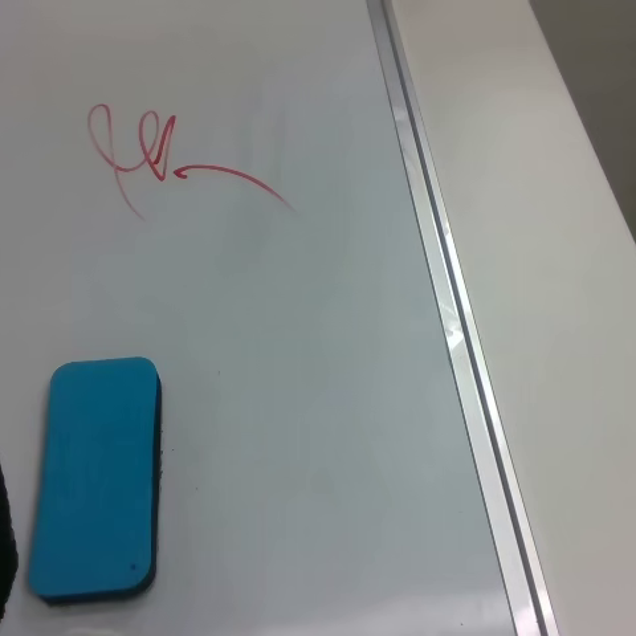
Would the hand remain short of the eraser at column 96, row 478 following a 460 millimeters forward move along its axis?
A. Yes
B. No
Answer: B.
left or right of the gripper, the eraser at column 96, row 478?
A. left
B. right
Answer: A.
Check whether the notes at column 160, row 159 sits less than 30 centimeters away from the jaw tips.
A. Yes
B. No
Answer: B.
